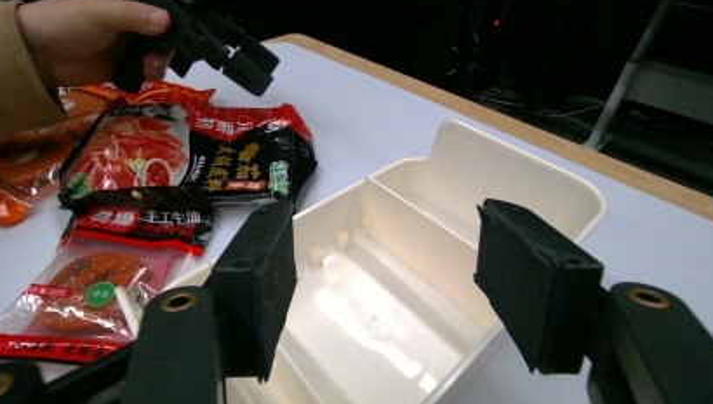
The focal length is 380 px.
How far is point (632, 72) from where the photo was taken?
54.63 inches

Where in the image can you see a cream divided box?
(508, 143)

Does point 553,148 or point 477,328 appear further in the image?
point 553,148

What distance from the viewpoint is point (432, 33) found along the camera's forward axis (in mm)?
1596

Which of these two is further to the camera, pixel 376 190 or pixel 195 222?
pixel 195 222

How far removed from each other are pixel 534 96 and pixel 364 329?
1.84 m

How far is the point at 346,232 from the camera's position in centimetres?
29.1

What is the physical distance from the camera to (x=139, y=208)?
310mm

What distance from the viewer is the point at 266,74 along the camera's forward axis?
34.0 centimetres

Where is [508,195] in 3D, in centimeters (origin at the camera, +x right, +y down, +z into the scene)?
(10.7, -0.4, 26.6)

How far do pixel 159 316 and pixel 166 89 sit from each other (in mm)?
504

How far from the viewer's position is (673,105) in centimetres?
137.4

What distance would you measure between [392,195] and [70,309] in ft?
0.71

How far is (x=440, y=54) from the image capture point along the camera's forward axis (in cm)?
164.3

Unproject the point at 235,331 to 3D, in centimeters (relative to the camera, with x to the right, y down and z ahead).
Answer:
(-2.3, 2.4, 7.1)

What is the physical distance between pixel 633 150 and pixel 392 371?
6.165 feet

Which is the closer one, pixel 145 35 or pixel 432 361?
pixel 432 361

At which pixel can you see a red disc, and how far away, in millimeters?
(82, 296), 239 millimeters

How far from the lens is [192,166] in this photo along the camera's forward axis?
34.4cm
